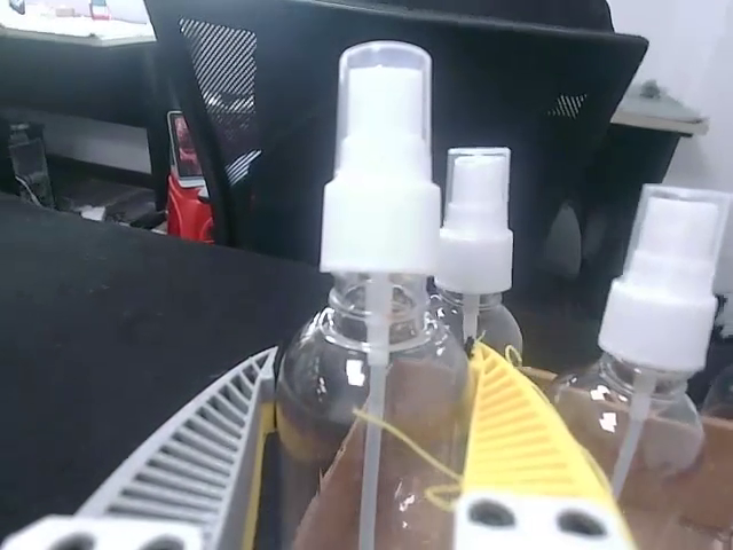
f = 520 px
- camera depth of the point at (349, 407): 4.1 in
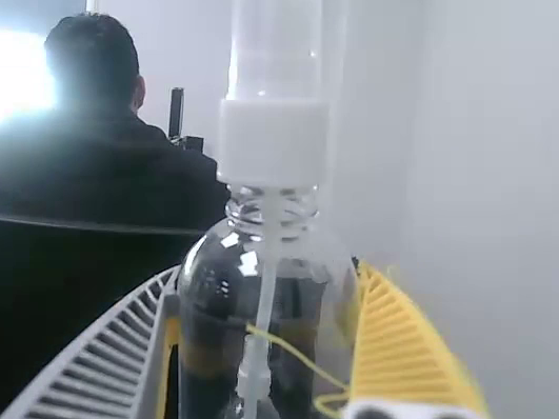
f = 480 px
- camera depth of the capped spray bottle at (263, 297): 4.2 in
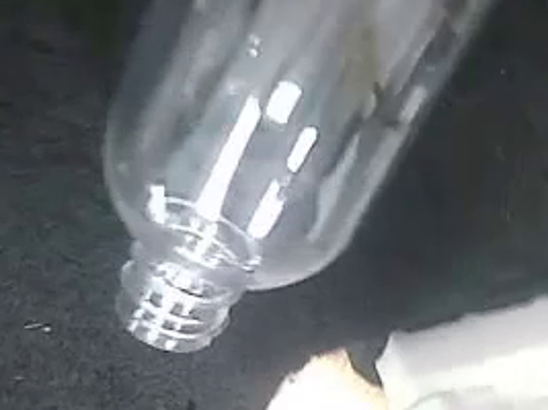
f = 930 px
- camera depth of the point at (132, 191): 6.6 in
